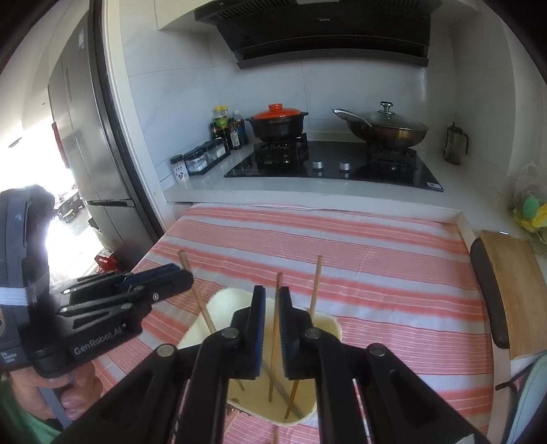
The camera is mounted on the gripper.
### Check whether the distance from the camera to the spot at pixel (282, 61) exceeds 2000 millimetres.
No.

### Please estimate how far the spot at pixel (211, 182) lies from the spot at pixel (239, 401).
They're about 667 millimetres apart.

### What distance separates the spot at pixel (264, 394) from the camera?
Its depth is about 239 millimetres.

### What distance is there between the spot at pixel (139, 132) and the spot at pixel (437, 179)?
My estimate is 1053 millimetres.

